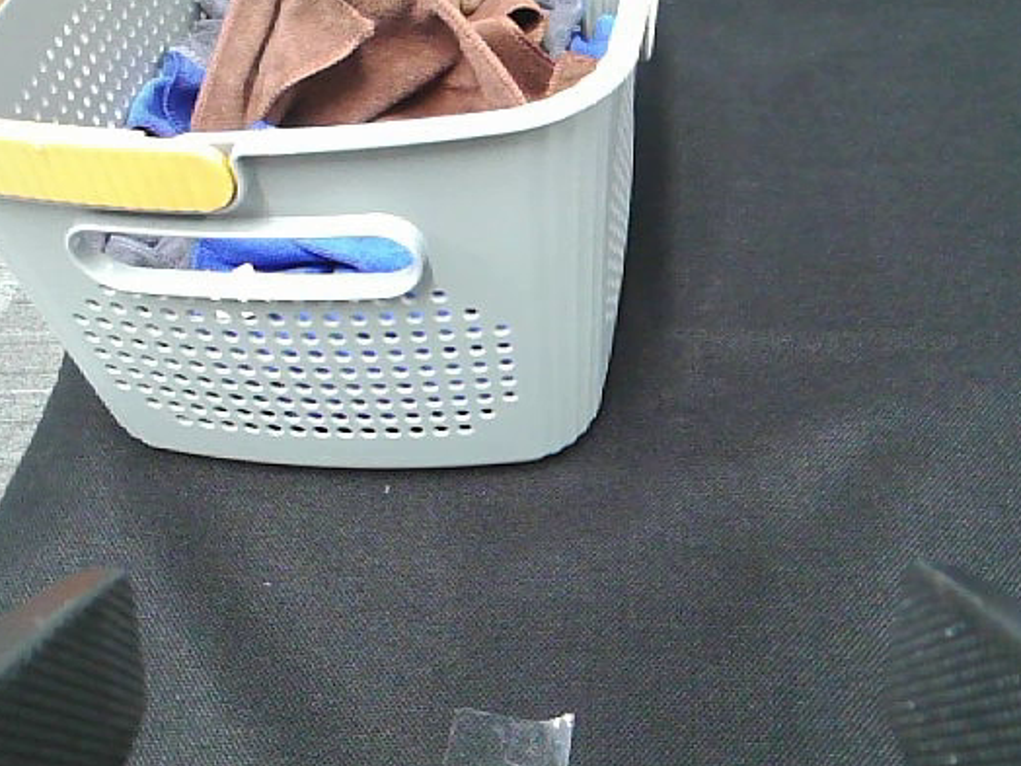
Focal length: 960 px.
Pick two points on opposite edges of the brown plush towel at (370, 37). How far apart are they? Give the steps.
Physical span ~ 17.9 cm
Endpoints: (215, 45), (550, 29)
Span in the image = sqrt((550 - 215)**2 + (45 - 29)**2) = 335 px
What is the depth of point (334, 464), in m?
0.425
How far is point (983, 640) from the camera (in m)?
0.101
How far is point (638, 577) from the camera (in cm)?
39.1
